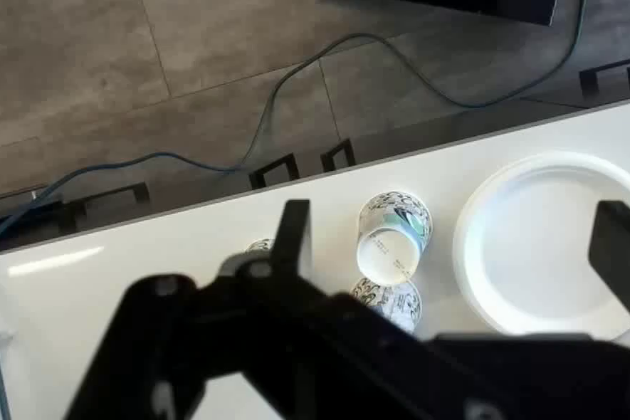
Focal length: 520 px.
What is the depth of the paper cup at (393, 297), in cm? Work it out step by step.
Real span: about 7.9 cm
Edge pixels: (365, 278), (420, 315)
Span in pixels = sqrt((420 - 365)^2 + (315 - 278)^2) = 66 px
Depth = focal length * real span / span in pixels = 520 * 7.9 / 66 = 62.2 cm
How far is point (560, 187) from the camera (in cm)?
57.7
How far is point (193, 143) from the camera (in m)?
1.56
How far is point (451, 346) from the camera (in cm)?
9.6
